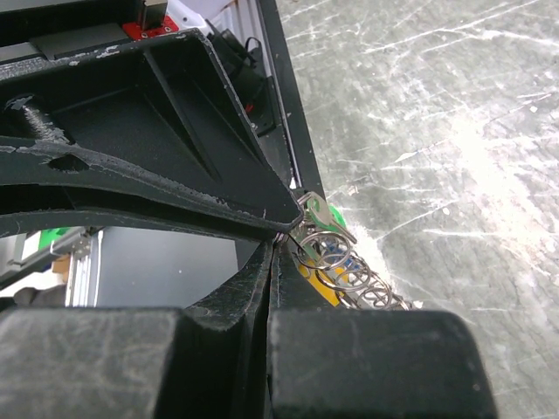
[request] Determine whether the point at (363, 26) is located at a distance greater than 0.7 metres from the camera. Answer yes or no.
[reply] No
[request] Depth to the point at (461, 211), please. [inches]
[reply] 14.6 inches
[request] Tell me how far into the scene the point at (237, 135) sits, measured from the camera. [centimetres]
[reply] 13.3 centimetres
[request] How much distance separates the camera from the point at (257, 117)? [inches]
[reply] 23.0 inches
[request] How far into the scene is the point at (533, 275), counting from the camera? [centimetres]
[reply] 32.0 centimetres
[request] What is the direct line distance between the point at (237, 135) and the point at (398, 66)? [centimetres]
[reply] 42.2 centimetres
